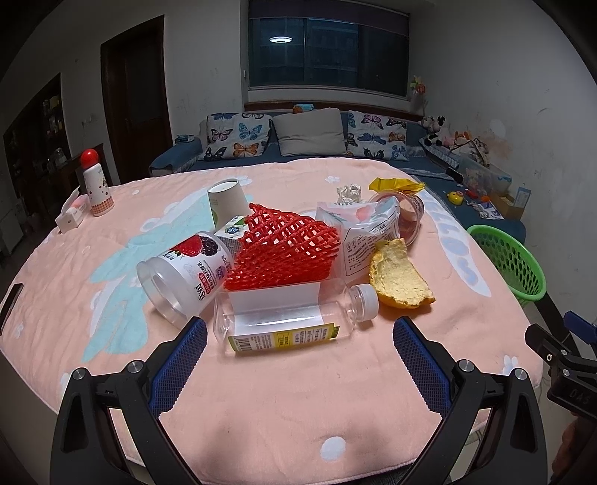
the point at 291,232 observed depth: 0.222 metres
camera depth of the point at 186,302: 0.202 metres
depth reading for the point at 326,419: 0.161 metres
